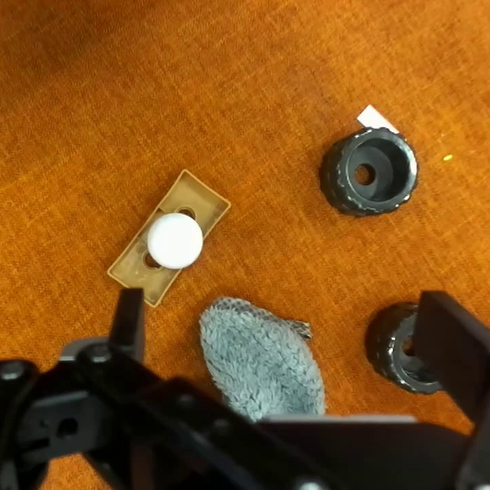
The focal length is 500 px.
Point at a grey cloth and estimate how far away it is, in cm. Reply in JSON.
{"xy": [260, 361], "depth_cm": 32.1}
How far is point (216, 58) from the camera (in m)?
0.36
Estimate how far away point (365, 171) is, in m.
0.36
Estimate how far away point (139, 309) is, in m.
0.14
